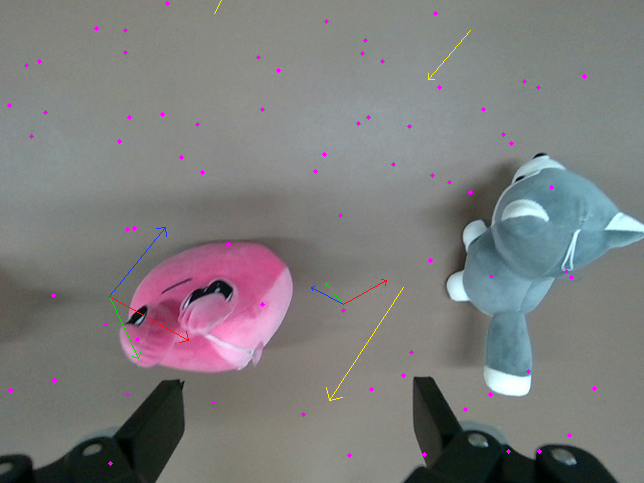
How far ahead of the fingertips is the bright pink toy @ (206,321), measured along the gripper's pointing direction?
16.9 cm
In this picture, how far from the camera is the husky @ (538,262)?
39.4 cm
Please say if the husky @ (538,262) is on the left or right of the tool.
right
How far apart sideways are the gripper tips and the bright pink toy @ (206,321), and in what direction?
left by 8.9 cm
